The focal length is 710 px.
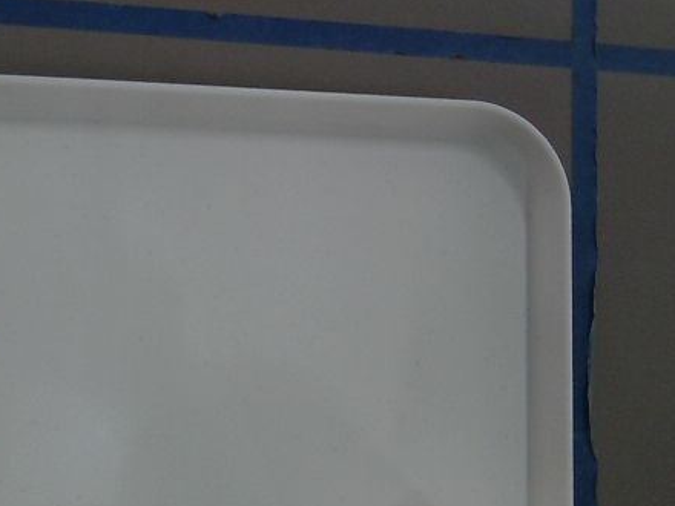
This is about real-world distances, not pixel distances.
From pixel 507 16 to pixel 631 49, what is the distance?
49 millimetres

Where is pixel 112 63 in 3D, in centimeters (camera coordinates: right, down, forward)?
(-7.4, -6.3, 23.6)

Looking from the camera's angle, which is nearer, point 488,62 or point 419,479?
point 419,479

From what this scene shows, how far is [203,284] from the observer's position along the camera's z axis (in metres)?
0.233

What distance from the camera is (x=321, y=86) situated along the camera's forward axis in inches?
9.76

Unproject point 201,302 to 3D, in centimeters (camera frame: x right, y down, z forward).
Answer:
(-4.5, 1.6, 23.2)

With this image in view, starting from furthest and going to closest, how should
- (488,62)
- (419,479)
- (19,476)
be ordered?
(488,62), (419,479), (19,476)

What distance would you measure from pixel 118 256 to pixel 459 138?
0.122 m

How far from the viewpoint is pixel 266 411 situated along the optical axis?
0.232 meters

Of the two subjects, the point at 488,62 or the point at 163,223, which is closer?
the point at 163,223

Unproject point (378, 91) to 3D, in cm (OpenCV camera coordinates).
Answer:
(1.4, -5.6, 25.1)

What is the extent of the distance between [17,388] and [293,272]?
96mm

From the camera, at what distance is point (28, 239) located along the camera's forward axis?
22.4 cm

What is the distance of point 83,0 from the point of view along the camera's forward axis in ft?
0.775

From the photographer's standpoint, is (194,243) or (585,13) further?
(585,13)

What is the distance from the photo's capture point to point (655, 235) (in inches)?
10.44

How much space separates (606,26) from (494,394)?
0.140 m

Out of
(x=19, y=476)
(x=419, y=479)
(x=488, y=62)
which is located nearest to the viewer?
(x=19, y=476)

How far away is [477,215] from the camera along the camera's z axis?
0.826 feet

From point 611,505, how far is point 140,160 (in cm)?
20.1

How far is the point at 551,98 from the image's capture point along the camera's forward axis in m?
0.263

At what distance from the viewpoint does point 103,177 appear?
23.0cm
